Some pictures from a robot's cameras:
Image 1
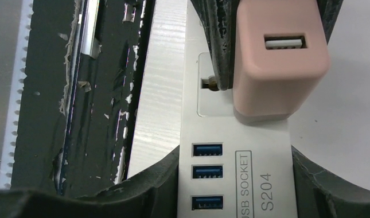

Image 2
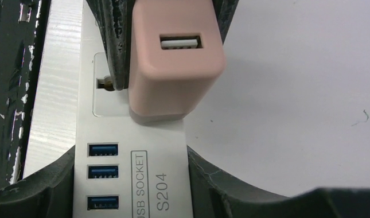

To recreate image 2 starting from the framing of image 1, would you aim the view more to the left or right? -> right
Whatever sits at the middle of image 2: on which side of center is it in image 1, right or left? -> right
